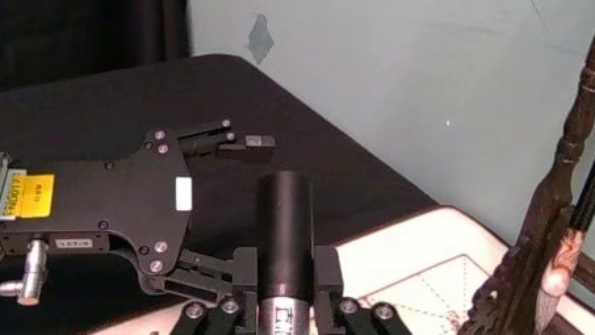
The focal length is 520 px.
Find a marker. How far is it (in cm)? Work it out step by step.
Pixel: (284, 245)
Edge pixels: (258, 269), (313, 269)
Apparent size = 313 - 258 = 55 px
Real size ≈ 1.7 cm
Distance = focal length · real size / apparent size = 520 · 1.7 / 55 = 16.1 cm
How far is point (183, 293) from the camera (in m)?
0.26
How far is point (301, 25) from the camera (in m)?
0.64
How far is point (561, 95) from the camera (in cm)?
37.1
